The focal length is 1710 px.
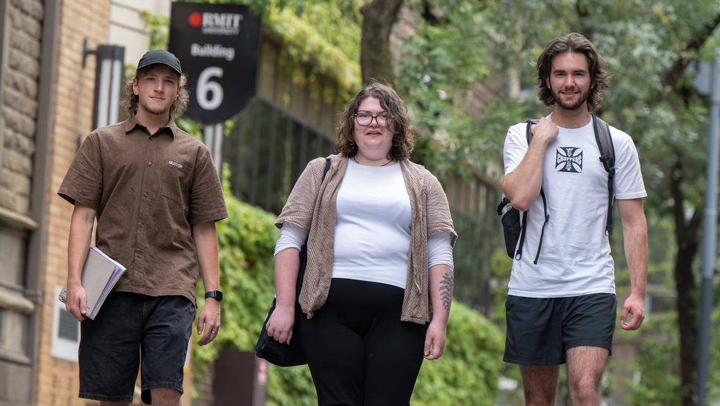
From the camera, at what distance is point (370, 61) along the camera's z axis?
15425mm

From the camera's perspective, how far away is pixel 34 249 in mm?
17314

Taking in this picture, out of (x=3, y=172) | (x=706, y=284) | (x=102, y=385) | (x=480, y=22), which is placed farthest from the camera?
(x=706, y=284)

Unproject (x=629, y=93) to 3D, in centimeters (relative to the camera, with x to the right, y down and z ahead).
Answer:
(377, -153, 2395)

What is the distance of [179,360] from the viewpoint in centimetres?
759

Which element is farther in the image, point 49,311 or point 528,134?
point 49,311

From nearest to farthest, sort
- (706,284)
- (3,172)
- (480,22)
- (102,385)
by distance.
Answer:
(102,385)
(3,172)
(480,22)
(706,284)

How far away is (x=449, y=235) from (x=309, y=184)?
0.66 m

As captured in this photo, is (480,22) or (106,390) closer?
(106,390)

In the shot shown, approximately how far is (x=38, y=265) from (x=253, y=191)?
718 centimetres

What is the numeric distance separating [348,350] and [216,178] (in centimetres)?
110

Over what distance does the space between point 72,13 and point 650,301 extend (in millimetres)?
49010

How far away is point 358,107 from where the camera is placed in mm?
7605

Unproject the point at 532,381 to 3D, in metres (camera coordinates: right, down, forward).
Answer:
(0.78, 0.81, 7.75)

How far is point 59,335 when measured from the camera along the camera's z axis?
17762mm

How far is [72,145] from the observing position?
18.0 meters

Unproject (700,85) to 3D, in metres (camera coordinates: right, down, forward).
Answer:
(5.60, -1.93, 28.14)

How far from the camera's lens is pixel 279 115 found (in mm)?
25283

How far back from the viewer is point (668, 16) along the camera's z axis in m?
24.2

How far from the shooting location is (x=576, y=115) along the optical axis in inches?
309

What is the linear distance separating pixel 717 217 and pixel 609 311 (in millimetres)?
23949

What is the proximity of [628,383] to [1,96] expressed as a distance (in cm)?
2601
